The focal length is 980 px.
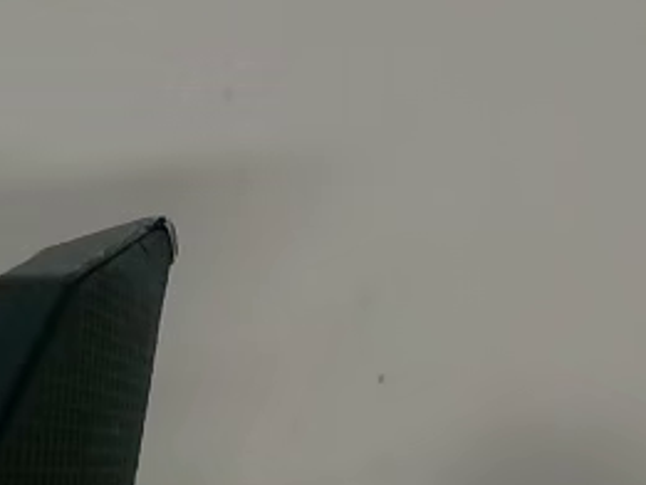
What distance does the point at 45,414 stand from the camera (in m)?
0.072

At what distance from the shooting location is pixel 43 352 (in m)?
0.072

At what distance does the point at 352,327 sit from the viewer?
0.213 meters

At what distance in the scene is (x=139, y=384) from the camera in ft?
0.311

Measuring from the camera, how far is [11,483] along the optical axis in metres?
0.067
